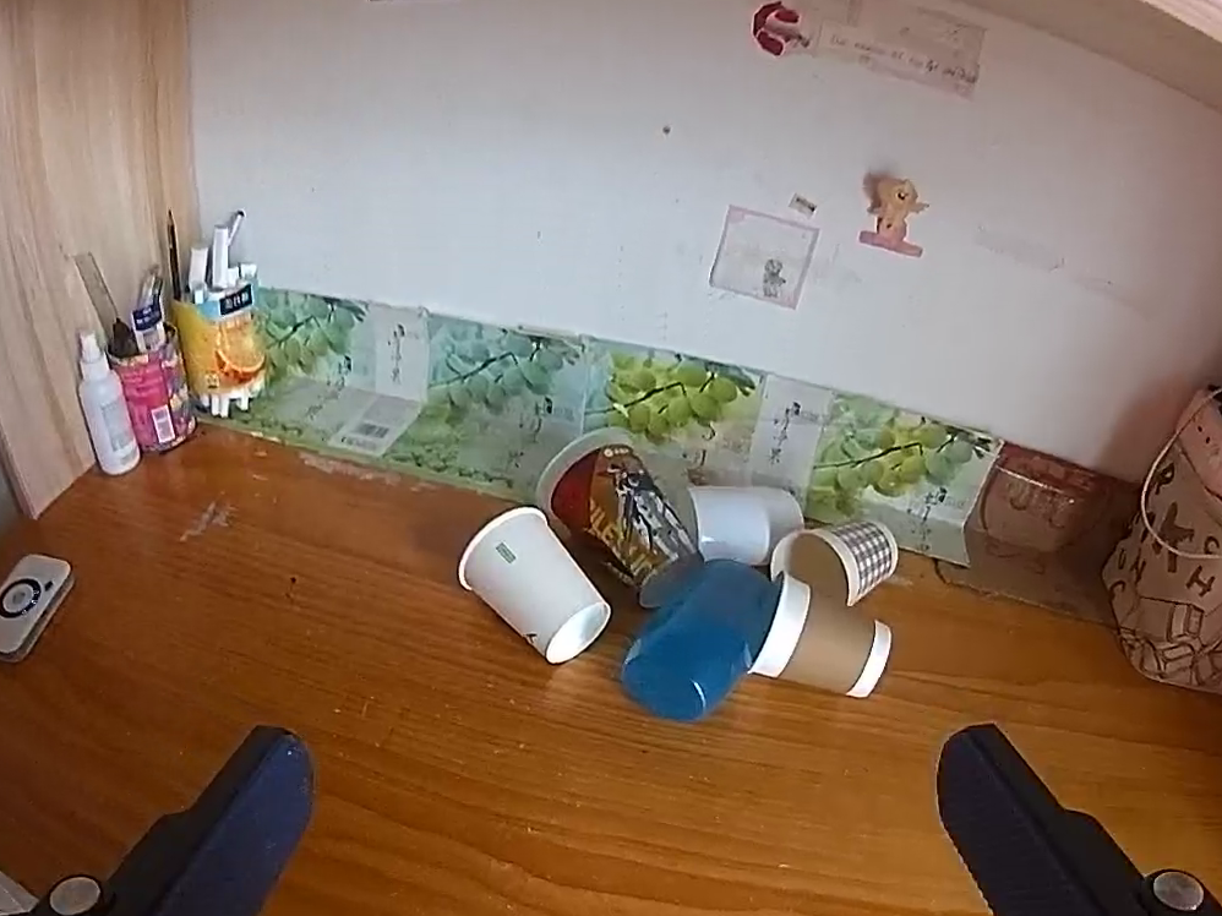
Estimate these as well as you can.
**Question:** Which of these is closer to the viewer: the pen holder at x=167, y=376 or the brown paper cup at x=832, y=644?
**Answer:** The brown paper cup

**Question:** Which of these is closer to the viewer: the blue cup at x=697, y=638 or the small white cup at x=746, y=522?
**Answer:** The blue cup

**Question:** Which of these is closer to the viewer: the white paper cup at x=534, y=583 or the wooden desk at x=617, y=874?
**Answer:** The wooden desk

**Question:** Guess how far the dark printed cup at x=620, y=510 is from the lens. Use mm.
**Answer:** ~522 millimeters

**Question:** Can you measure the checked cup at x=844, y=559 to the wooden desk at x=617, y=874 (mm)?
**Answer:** ~263 millimeters

